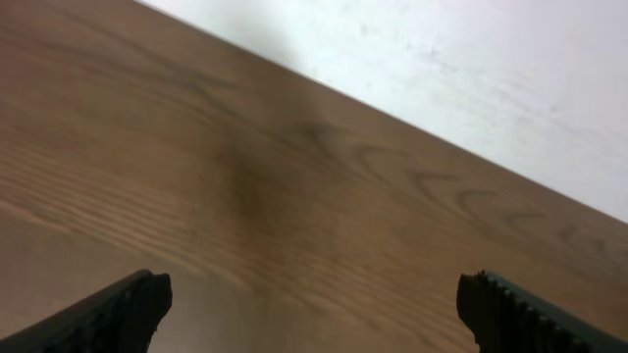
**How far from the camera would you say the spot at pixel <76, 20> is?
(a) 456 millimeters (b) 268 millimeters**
(a)

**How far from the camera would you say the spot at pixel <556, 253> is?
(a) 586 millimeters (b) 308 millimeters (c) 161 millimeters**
(a)

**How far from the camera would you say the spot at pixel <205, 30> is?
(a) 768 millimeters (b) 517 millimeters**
(b)

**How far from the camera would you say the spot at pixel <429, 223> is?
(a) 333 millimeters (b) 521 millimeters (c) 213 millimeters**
(b)

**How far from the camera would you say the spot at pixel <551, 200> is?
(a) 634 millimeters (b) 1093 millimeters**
(a)

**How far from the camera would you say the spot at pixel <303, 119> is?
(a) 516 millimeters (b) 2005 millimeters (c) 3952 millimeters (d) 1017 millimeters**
(a)

